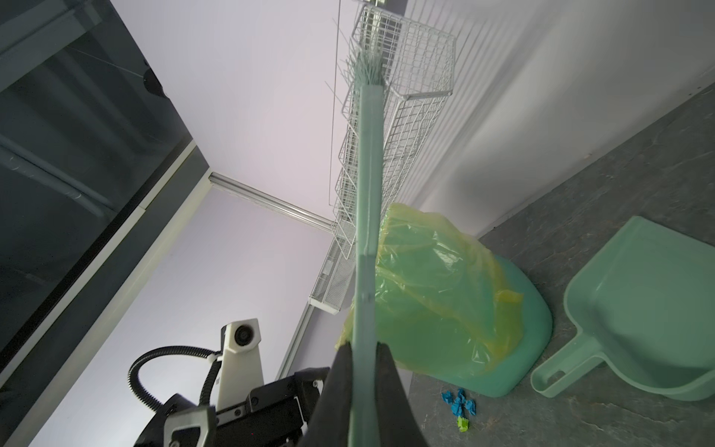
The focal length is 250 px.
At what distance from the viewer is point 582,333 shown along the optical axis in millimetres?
272

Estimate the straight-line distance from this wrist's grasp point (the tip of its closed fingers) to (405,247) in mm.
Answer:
239

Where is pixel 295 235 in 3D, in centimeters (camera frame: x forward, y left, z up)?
(97.7, 25.8, -7.3)

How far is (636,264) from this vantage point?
27.5cm

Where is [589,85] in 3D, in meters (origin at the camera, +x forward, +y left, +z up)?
(0.342, -0.311, 0.166)

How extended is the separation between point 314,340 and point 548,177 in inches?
31.13

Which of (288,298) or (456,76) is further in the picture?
(288,298)

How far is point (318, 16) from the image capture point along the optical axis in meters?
0.42

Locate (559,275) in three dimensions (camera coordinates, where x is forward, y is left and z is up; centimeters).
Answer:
(37.1, -29.3, -8.3)

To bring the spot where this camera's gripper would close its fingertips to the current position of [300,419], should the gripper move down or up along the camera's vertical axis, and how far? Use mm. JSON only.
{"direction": "down", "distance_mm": 160}

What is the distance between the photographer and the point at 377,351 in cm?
8.6

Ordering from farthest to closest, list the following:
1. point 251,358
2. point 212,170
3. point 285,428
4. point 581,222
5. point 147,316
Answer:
point 212,170
point 147,316
point 581,222
point 251,358
point 285,428

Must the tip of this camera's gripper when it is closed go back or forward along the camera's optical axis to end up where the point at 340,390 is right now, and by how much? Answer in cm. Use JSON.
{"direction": "back", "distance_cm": 2.4}

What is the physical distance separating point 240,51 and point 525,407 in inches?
30.50

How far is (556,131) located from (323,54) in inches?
16.43

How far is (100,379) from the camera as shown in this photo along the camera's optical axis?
737 mm

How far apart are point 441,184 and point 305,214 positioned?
0.57 meters

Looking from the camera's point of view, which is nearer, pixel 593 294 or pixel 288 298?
pixel 593 294

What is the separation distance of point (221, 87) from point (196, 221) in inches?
21.00

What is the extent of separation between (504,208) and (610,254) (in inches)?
11.71

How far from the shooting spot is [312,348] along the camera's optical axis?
844 mm

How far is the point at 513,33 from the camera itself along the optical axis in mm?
333

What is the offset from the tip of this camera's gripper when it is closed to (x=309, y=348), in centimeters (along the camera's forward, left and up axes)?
(74.9, 17.5, -37.0)

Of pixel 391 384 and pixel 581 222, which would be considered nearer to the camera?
pixel 391 384

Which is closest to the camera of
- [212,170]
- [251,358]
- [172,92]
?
[251,358]

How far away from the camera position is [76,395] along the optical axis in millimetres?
718

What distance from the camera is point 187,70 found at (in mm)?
642
